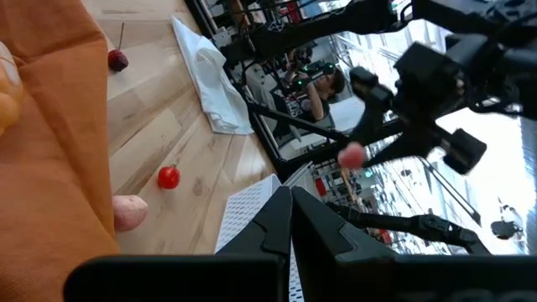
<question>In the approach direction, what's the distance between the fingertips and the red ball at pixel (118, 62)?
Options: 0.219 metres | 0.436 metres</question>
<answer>0.219 metres</answer>
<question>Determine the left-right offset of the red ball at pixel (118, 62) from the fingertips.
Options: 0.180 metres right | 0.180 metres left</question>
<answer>0.180 metres left</answer>
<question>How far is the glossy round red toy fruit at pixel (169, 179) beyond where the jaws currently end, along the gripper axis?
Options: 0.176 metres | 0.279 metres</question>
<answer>0.176 metres</answer>
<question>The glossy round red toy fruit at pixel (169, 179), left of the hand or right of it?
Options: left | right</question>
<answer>left</answer>
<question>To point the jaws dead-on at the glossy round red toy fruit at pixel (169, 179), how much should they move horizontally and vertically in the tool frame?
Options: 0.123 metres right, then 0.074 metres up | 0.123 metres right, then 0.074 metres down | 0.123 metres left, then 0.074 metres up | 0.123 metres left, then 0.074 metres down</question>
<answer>0.123 metres left, then 0.074 metres down</answer>
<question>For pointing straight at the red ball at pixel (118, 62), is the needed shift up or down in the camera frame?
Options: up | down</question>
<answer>up</answer>
